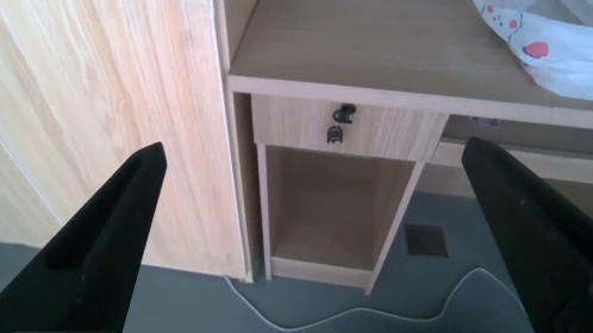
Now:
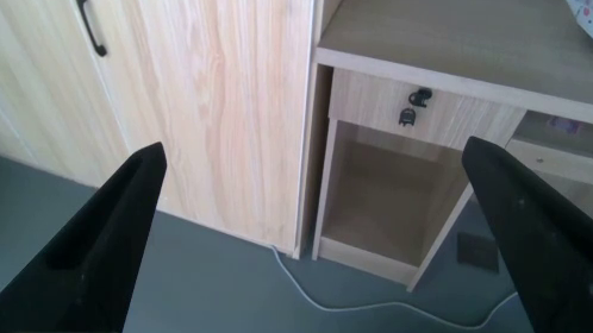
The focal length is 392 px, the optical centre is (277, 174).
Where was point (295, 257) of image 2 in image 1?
[249, 281]
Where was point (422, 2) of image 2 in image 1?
[332, 12]
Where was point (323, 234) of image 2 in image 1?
[273, 255]
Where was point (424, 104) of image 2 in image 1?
[349, 120]
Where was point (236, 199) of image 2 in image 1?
[174, 235]
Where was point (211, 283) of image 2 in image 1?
[163, 327]
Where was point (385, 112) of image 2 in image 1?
[311, 132]
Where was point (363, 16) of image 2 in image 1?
[274, 33]
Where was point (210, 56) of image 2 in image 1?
[113, 96]
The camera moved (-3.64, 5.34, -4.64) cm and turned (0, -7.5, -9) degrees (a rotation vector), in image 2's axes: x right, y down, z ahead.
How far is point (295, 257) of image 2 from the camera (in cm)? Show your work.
Match in image 1: (249, 281)
Lens distortion: small
Without the rotation = (249, 281) rotated by (0, 7.5, 9) degrees = (284, 279)
Disparity in y = 279 − 257 = 22 px
Pixels from centre = 279 − 174 = 105 px
Depth = (focal length × move down − pixels from centre × move ahead) / disparity = (392 × 5.34 − 105 × (-4.64)) / 22 = (2093.28 − (-487.2)) / 22 = 2580.48 / 22 = 117.3 cm
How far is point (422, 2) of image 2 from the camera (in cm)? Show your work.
Match in image 1: (332, 12)
Lens distortion: small
Without the rotation = (332, 12) rotated by (0, 7.5, 9) degrees = (411, 22)
Disparity in y = 22 − 2 = 20 px
Pixels from centre = 22 − 174 = -152 px
Depth = (focal length × move down − pixels from centre × move ahead) / disparity = (392 × 5.34 − (-152) × (-4.64)) / 20 = (2093.28 − 705.28) / 20 = 1388 / 20 = 69.4 cm
